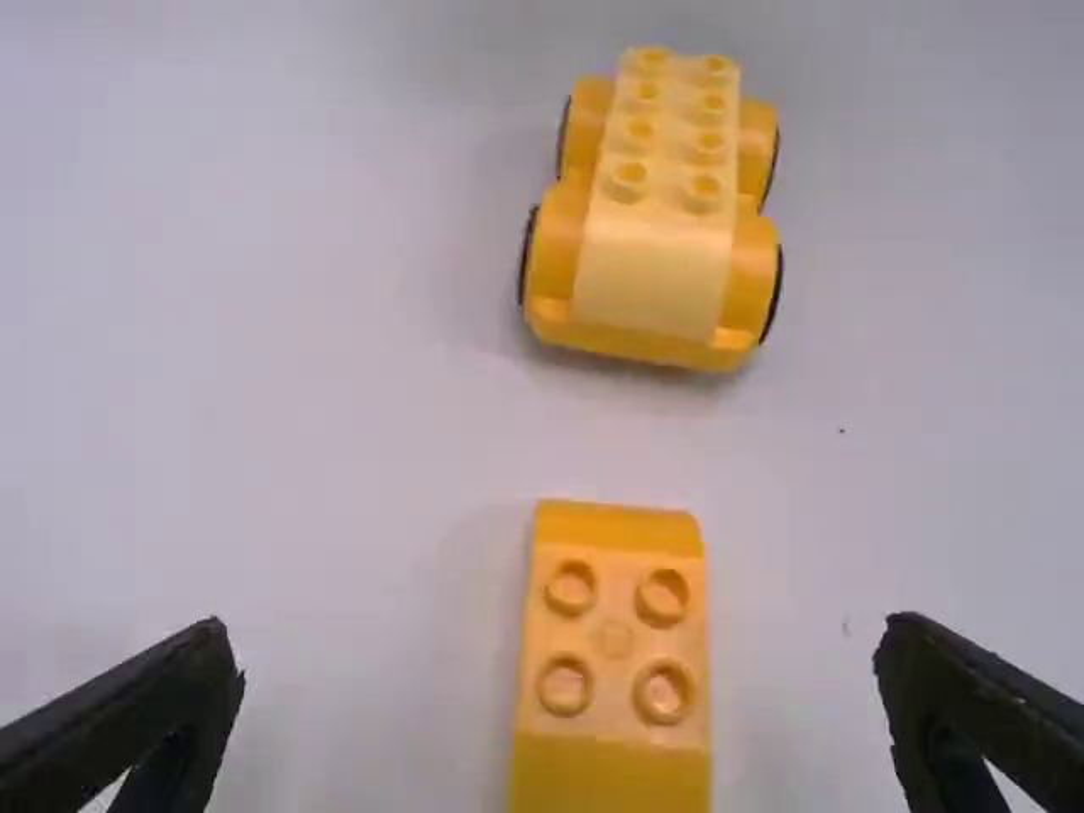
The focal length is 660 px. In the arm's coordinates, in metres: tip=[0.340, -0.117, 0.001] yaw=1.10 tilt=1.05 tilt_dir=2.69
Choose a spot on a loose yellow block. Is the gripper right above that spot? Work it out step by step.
Loose yellow block: pixel (617, 669)
Spot straight below the gripper: (563, 678)
Offset right in the image ~ 0.009 m
Offset up in the image ~ 0.002 m
Image right, in the arm's axes = (cos(yaw), sin(yaw)) = (cos(1.10), sin(1.10)) = (0.454, 0.891)
Image up, in the arm's axes = (-sin(yaw), cos(yaw)) = (-0.891, 0.454)
Move = offset right * image right + offset up * image up = 0.009 * (0.454, 0.891) + 0.002 * (-0.891, 0.454) = (0.002, 0.009) m
Target = tip + move = (0.340, -0.117) + (0.002, 0.009) = (0.342, -0.108) m
Distance to move = sqrt(0.002**2 + 0.009**2) = 0.009 m
Lined up (within 0.02 m)? 0.009 < 0.02, so yes
